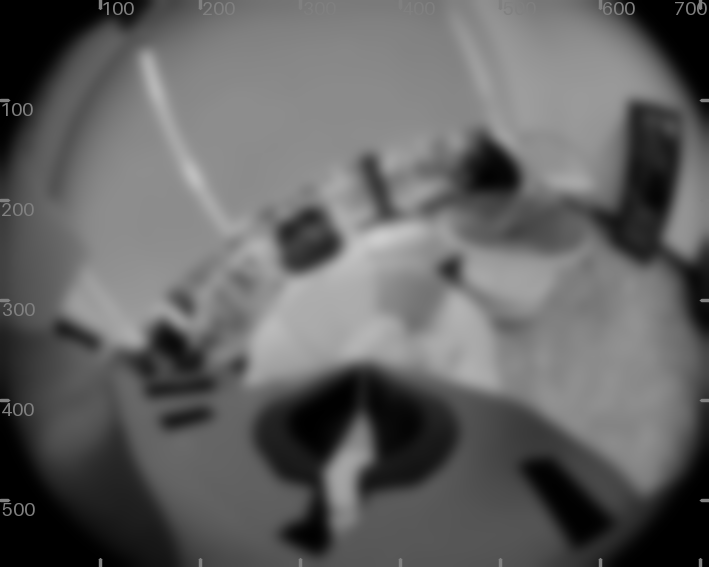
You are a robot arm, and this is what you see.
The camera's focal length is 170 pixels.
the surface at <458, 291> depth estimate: 50.0 centimetres
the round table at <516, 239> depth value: 75.2 centimetres
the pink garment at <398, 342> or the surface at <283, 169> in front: The pink garment at <398, 342>
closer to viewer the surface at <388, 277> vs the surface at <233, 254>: The surface at <388, 277>
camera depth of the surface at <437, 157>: 100.8 centimetres
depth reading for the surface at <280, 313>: 65.9 centimetres
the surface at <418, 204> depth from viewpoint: 83.0 centimetres
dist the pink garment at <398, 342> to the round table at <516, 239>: 93.9 centimetres
